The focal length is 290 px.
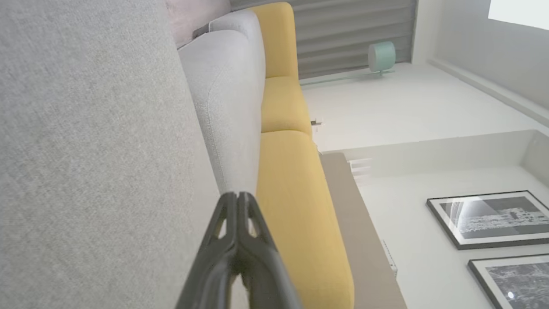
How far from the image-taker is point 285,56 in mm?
2898

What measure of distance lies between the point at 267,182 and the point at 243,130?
1.579 feet

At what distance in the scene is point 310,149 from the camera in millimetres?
1639

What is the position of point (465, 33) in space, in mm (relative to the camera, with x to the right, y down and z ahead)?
(1936, -1227, 3199)

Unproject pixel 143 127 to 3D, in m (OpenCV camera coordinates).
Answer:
(-0.113, -0.024, 0.235)

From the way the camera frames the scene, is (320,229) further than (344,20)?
No

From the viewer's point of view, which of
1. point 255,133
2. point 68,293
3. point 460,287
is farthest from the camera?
point 460,287

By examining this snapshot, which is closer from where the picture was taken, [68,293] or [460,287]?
[68,293]

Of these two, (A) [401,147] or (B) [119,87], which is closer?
(B) [119,87]

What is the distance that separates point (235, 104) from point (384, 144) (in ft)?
5.429

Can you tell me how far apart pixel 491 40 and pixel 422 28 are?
0.873 m

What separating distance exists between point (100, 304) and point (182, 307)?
14.7 cm

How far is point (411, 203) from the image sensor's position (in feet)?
6.710

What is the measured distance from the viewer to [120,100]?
0.681 ft

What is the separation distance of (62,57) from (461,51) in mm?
3903

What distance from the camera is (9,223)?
0.110 metres

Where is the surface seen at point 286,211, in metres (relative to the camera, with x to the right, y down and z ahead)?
(0.046, 0.230, 1.155)

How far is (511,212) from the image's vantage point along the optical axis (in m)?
1.881

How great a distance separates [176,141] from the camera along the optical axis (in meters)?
0.307

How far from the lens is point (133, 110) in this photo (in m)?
0.224

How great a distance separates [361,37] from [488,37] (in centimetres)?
127.5

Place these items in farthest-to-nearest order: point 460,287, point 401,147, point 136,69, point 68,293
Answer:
point 401,147 > point 460,287 > point 136,69 > point 68,293

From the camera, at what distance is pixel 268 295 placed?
0.062 meters
